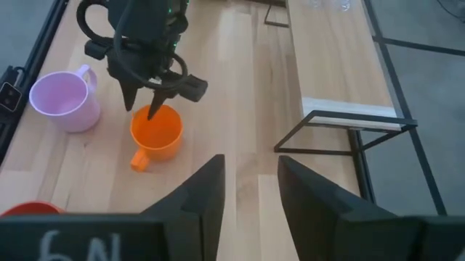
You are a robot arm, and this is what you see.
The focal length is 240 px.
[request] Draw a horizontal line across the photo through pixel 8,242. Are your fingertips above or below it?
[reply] Above
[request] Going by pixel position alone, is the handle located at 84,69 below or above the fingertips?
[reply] Above
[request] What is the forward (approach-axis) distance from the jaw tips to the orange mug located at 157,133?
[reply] 35.0 cm
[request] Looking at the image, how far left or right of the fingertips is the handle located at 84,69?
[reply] Left by 27.8 cm
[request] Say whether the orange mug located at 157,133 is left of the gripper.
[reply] Yes
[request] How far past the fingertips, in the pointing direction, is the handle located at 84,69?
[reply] 33.6 cm
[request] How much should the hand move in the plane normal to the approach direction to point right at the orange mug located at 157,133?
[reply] Left by 16.4 cm; down by 11.8 cm
